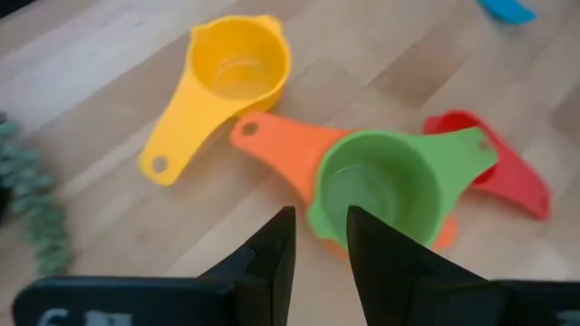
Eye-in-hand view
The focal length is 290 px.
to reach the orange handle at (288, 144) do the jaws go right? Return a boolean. False
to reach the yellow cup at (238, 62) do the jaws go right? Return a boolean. False
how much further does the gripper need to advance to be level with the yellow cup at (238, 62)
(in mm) I'd say 157mm.
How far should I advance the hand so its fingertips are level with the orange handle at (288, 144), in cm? Roughly 8.1cm ahead of the tips.
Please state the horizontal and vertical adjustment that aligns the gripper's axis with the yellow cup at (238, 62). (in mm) Shift 55mm left and 54mm up.
